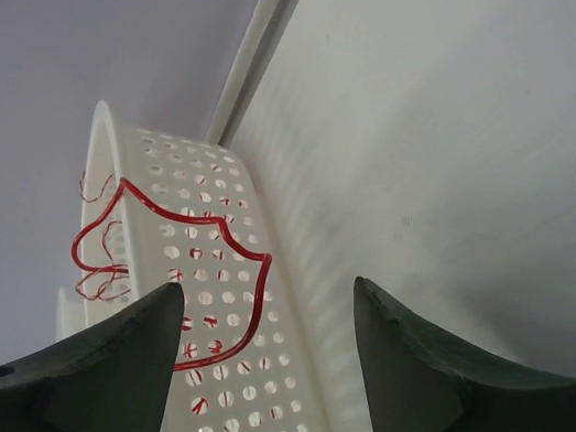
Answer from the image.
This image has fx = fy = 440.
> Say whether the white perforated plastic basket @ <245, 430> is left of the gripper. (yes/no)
Yes.
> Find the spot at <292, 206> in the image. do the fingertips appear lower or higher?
Lower.
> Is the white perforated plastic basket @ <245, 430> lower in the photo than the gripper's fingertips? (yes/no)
Yes.
